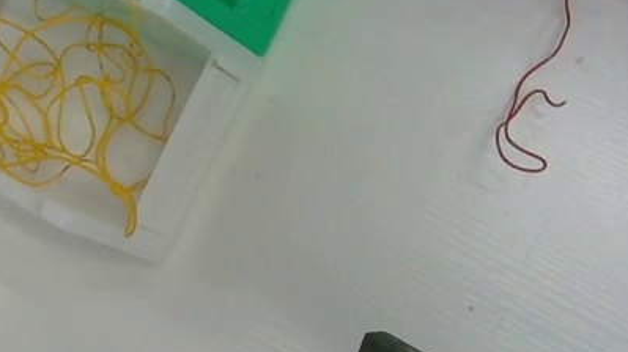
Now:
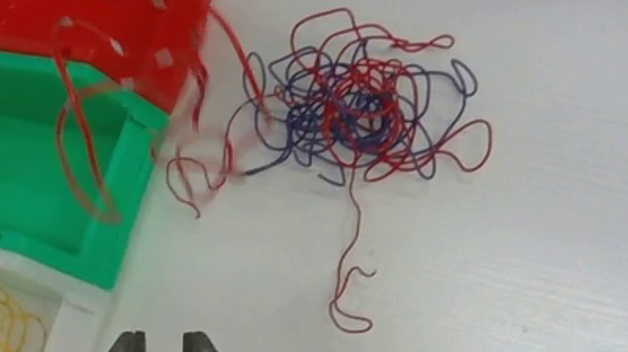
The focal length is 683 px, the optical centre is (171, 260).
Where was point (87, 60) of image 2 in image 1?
out of view
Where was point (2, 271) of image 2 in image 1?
[148, 14]
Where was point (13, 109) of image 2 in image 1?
out of view
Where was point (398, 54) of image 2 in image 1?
out of view
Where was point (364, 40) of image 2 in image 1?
out of view
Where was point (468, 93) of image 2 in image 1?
out of view
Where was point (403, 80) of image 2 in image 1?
out of view
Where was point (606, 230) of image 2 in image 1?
out of view
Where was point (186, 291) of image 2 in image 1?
[344, 70]
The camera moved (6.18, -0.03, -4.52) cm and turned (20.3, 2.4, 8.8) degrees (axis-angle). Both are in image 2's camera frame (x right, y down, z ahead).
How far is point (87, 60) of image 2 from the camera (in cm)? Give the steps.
In image 1: out of view, so can't triangulate
Depth ≈ 40.6 cm
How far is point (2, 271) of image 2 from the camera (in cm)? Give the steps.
In image 1: (148, 14)
Lens distortion: small
With the camera's turn undone = (148, 14) rotated by (-20.3, -2.4, -8.8) degrees = (104, 273)
Shift in x = 104 - 2 = 102 px
Pixels from centre = 104 - 171 = -67 px
Depth = (focal length × move right - pixels from centre × move ahead) / shift = (683 × 6.18 - (-67) × (-4.52)) / 102 = (4220.94 - 302.84) / 102 = 3918.1 / 102 = 38.4 cm
